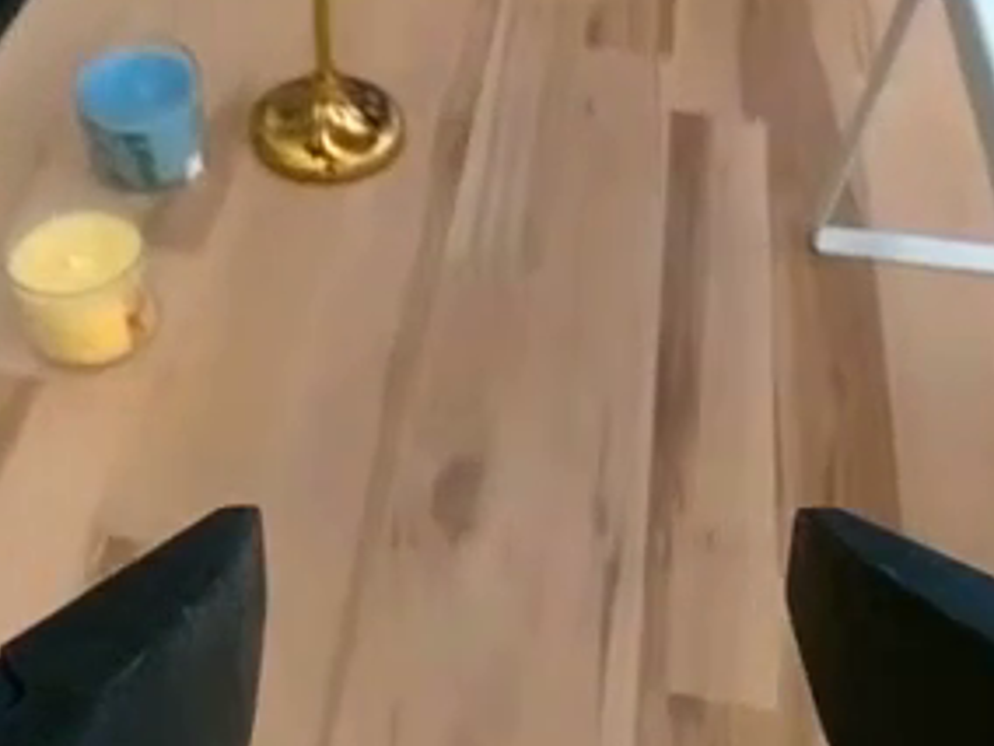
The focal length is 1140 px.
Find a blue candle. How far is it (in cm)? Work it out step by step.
Location: (134, 113)
Opposite edges: (140, 47), (140, 190)
Span in the image = 190 - 47 = 143 px
True span ≈ 6.0 cm
Distance from the camera = focal length × true span / span in the image = 1140 × 6.0 / 143 = 47.8 cm
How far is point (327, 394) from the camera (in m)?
0.417
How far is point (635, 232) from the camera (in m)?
0.476
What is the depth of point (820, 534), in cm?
10.0
